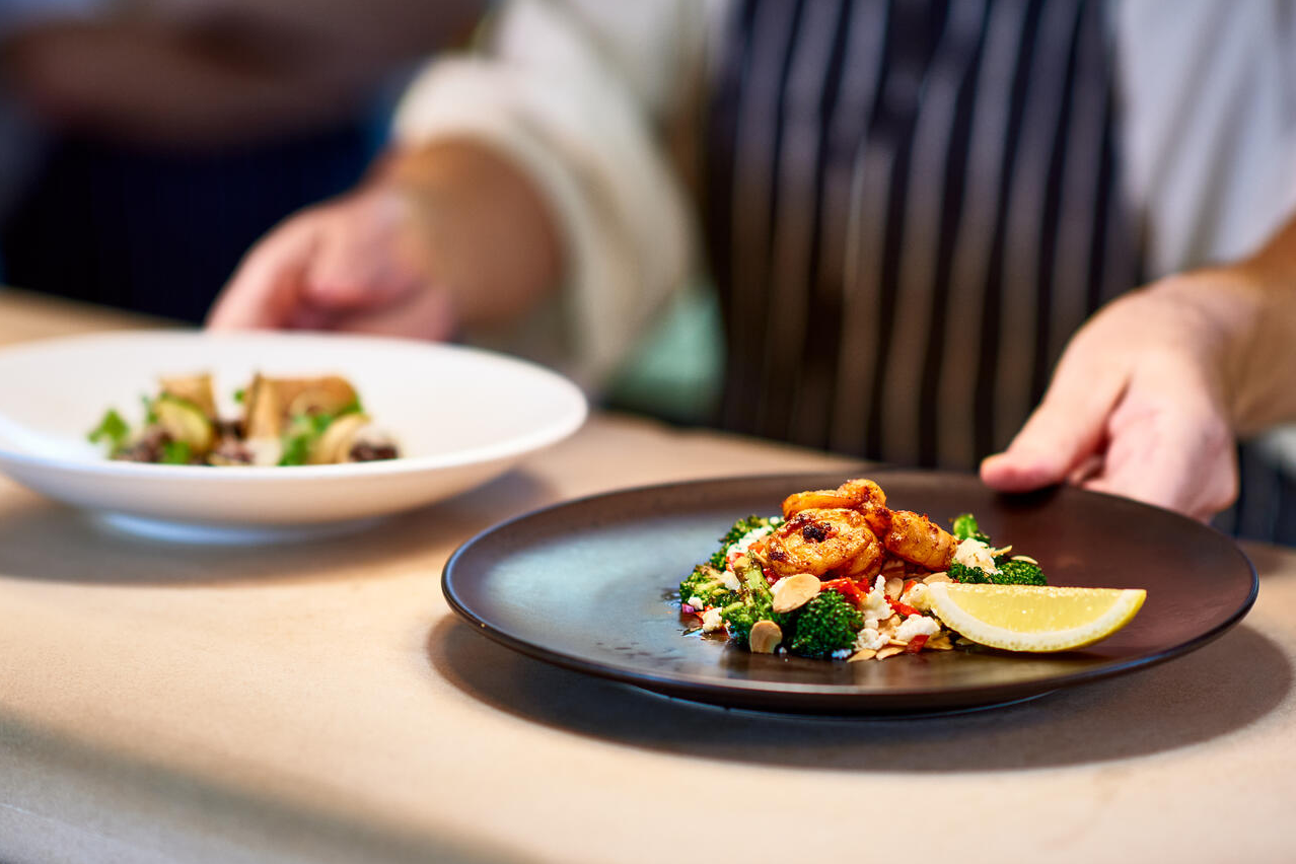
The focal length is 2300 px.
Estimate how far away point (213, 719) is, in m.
0.767
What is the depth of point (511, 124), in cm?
152.8
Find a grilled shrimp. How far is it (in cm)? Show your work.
Pixel: (820, 546)
Edges: (750, 547), (877, 544)
Size in pixels = √((877 − 750)² + (547 − 544)²) = 127 px
True size ≈ 4.4 cm
Depth = focal length × true size ÷ size in pixels = 2300 × 4.4 ÷ 127 = 79.7 cm
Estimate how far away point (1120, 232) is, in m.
1.457
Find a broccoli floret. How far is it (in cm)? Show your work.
Pixel: (1001, 575)
Edges: (946, 574), (1045, 574)
Size in pixels = 1045 − 946 = 99 px
True size ≈ 3.4 cm
Depth = focal length × true size ÷ size in pixels = 2300 × 3.4 ÷ 99 = 79.0 cm
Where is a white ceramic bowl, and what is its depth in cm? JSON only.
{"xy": [121, 368], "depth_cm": 113.0}
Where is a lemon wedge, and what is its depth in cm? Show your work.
Pixel: (1032, 615)
Edges: (932, 612), (1137, 613)
Size in pixels = √((1137 − 932)² + (613 − 612)²) = 205 px
True size ≈ 6.7 cm
Depth = focal length × true size ÷ size in pixels = 2300 × 6.7 ÷ 205 = 75.2 cm
